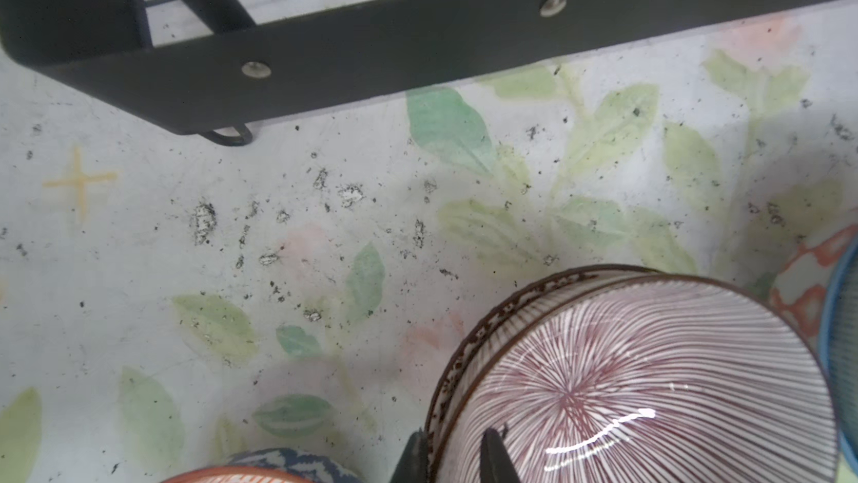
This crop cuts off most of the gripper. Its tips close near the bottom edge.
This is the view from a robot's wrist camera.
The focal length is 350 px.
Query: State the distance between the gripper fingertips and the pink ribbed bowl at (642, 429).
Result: 3 inches
